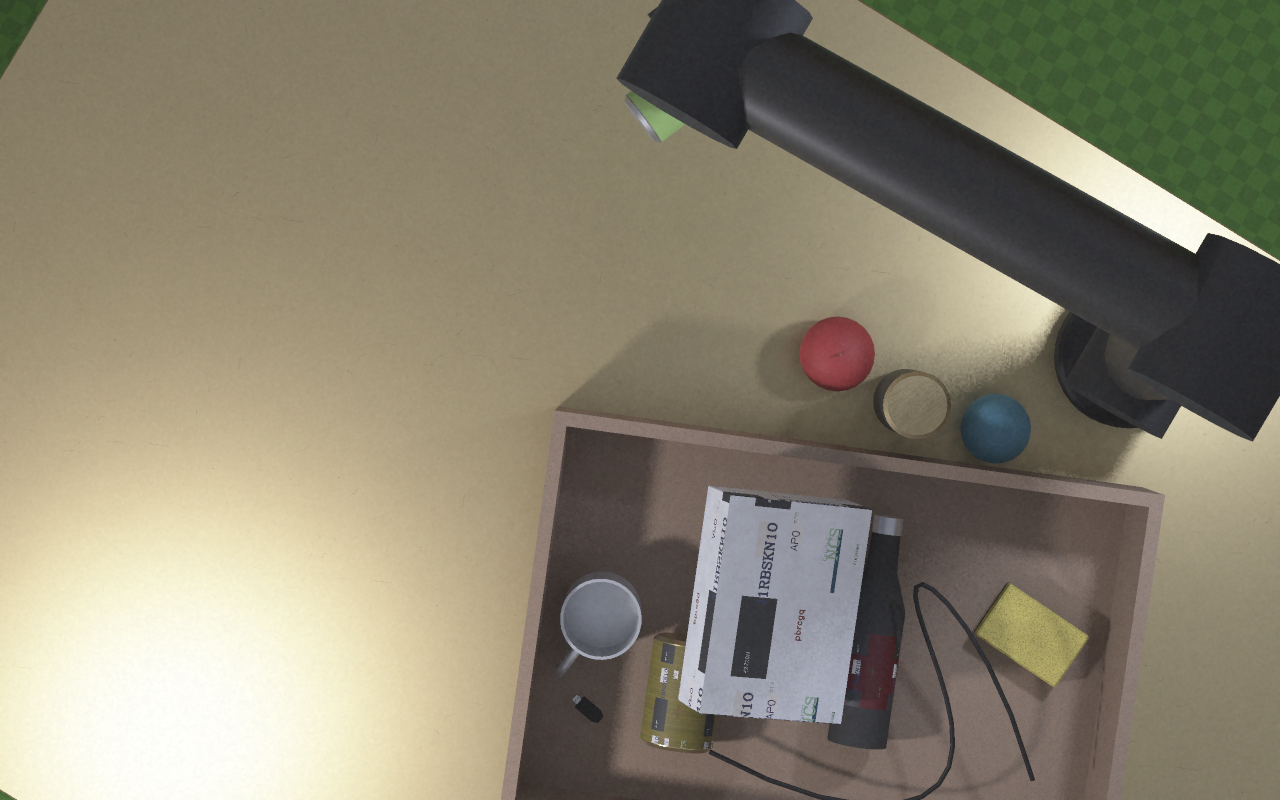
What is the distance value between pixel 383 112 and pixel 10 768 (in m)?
0.77

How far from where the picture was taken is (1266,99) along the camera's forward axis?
3.38 m

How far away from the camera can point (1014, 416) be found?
269.6 cm

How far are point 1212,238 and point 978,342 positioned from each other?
28.62 inches

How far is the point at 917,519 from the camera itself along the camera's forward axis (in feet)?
9.06

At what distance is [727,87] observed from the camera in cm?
209.4

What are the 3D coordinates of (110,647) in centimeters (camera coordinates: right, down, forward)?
(-54.0, 25.2, 276.9)

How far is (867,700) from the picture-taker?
8.880 ft

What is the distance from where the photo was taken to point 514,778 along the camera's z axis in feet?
8.70

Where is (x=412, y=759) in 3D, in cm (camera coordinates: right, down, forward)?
(-23.2, 36.7, 277.2)

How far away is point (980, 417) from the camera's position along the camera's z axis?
2.70 m

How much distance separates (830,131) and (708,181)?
0.68m

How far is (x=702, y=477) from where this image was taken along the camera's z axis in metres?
2.76

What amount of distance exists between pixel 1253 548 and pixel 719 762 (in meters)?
0.59
